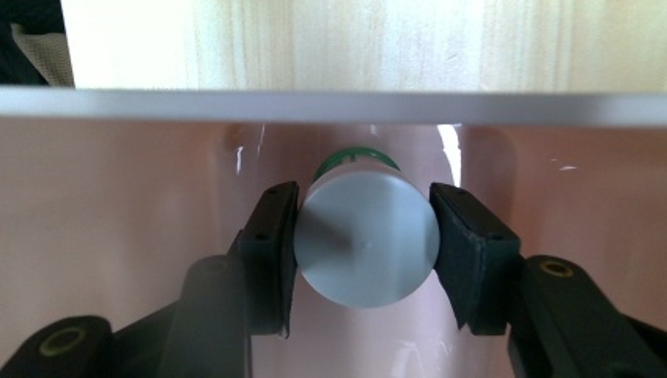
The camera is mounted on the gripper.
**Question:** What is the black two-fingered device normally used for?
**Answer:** It is normally used for gripping and holding objects.

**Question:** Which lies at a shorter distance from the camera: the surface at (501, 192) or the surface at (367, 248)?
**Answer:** Should be the surface at (367, 248).

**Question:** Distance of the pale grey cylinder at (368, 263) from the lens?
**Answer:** About 90 mm.

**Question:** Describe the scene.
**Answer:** A black two-fingered gripper is holding a cylindrical object with a pale, round end and a green rim at its far end. Below it is a shiny, pinkish-brown surface that looks like the inside of a bin or tray. Beyond a grey edge at the top is a light wooden surface.

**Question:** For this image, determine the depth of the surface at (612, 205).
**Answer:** Somewhere near 156 mm.

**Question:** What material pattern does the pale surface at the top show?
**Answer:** Woodgrain

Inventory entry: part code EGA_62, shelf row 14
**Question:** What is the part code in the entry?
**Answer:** The part code is EGA_62.

